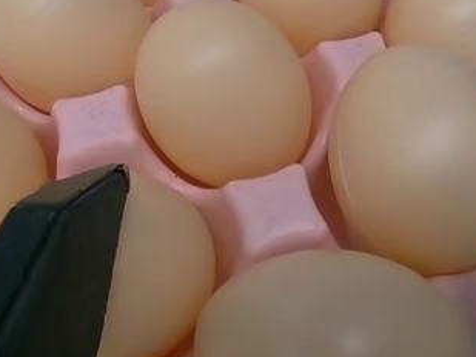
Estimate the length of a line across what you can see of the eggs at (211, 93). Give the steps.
Actual size: about 3.6 cm
Opposite edges: (144, 118), (299, 62)
Size in the image = sqrt((299 - 144)^2 + (118 - 62)^2) = 165 px
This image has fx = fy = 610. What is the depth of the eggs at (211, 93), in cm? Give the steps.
Distance from the camera = focal length * actual size / size in the image = 610 * 3.6 / 165 = 13.3 cm
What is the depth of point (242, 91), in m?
0.124
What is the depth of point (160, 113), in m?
0.125
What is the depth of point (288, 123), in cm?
13.1
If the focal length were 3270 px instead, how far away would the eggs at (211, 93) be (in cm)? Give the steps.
Distance from the camera = focal length * actual size / size in the image = 3270 * 3.6 / 165 = 71.3 cm
